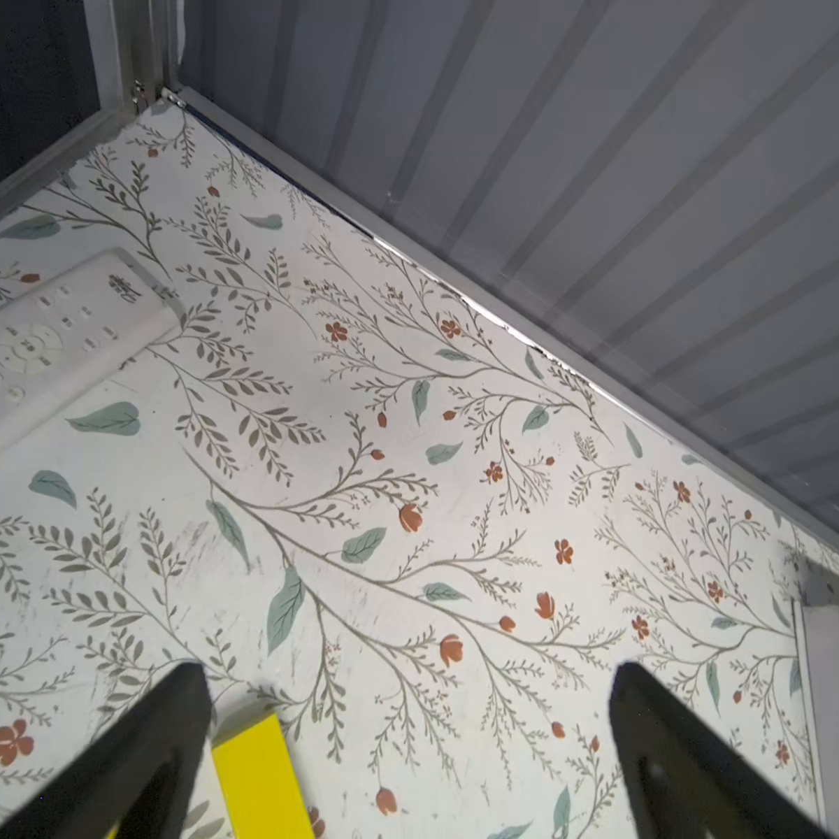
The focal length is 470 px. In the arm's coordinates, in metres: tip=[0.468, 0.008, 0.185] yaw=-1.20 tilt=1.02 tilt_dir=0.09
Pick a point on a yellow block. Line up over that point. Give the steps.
Yellow block: pixel (256, 773)
Spot straight below the gripper: (267, 684)
Error right in the image ≈ -0.002 m
Error up in the image ≈ -0.033 m
Image right, in the arm's axes = (cos(yaw), sin(yaw)) = (cos(-1.20), sin(-1.20)) = (0.362, -0.932)
Image up, in the arm's axes = (-sin(yaw), cos(yaw)) = (0.932, 0.362)
Move = error right · image right + error up · image up = -0.002 · (0.362, -0.932) + (-0.033) · (0.932, 0.362) = (-0.031, -0.010) m
Target = tip + move = (0.468, 0.008) + (-0.031, -0.010) = (0.437, -0.002) m
Length of the move = √((-0.031)² + (-0.010)²) = 0.033 m
Lined up before moving (within 0.02 m)? 0.033 ≥ 0.02, so no
